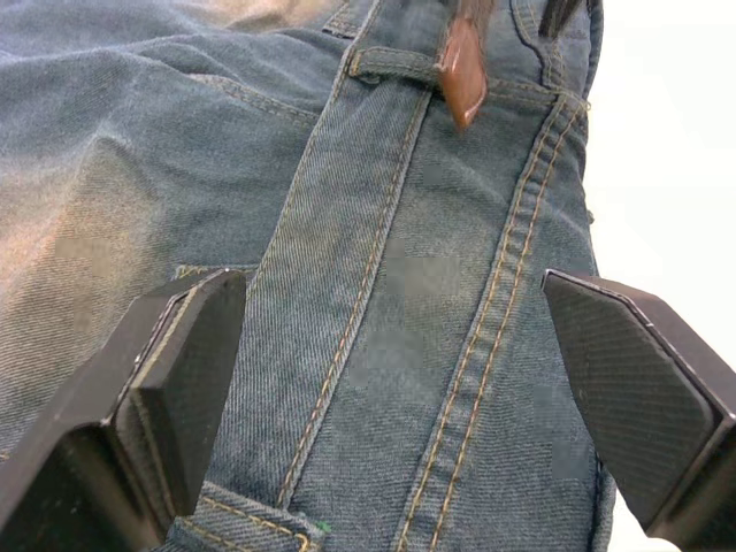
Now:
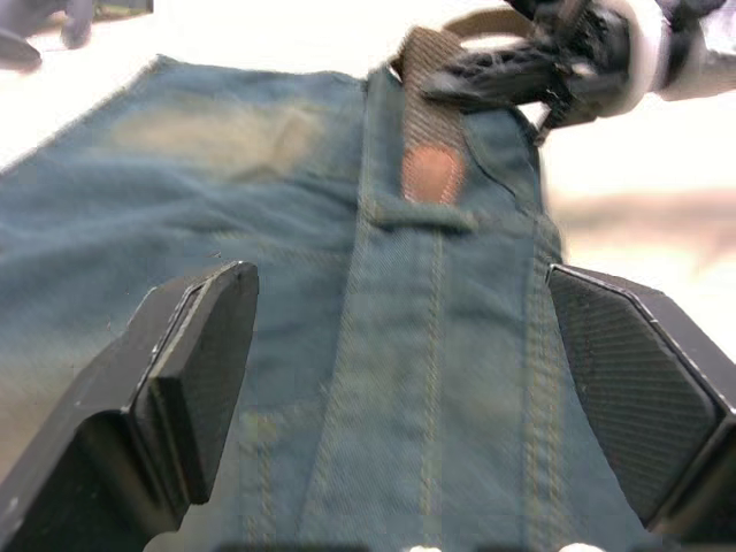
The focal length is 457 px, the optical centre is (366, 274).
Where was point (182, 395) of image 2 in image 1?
on the gripper
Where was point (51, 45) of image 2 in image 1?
out of view
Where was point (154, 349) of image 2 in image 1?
on the gripper
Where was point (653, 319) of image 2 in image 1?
on the gripper
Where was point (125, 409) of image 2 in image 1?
on the gripper
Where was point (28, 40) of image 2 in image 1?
out of view
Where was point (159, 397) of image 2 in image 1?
on the gripper
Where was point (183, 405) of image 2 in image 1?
on the gripper
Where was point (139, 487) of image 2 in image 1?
on the gripper
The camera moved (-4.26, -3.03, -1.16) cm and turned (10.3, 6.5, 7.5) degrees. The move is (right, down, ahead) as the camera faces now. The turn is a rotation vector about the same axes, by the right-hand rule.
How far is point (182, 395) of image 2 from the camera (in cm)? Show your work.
In image 1: it moves with the camera, so can't triangulate
Depth ~ 6.2 cm
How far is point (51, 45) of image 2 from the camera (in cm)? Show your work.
In image 1: out of view, so can't triangulate
Depth ~ 51.2 cm
